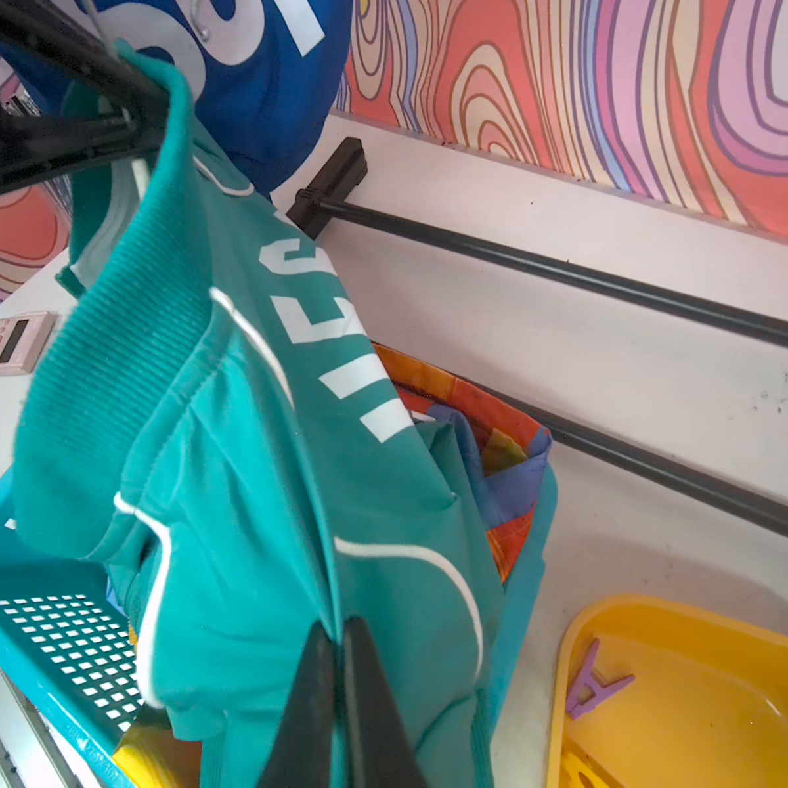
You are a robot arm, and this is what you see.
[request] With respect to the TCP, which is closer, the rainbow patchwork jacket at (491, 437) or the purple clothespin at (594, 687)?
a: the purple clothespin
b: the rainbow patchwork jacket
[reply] b
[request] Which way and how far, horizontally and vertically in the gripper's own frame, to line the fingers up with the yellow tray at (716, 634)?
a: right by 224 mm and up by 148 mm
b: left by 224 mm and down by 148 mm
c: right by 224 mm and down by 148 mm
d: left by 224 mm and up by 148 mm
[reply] c
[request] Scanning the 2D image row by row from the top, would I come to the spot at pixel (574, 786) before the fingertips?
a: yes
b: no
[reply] b
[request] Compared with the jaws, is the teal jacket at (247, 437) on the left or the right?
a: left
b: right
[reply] a
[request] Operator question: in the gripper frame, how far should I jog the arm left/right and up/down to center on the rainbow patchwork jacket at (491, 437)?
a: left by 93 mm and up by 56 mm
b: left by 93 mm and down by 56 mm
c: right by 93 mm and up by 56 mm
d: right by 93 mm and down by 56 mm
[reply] d
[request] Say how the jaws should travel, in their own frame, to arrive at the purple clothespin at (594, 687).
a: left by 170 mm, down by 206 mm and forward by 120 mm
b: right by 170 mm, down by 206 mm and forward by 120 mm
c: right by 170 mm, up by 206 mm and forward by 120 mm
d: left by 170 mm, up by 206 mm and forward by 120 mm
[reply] b
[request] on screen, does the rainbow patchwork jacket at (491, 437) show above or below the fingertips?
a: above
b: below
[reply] a
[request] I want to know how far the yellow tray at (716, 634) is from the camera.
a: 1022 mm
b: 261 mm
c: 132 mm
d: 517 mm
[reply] b
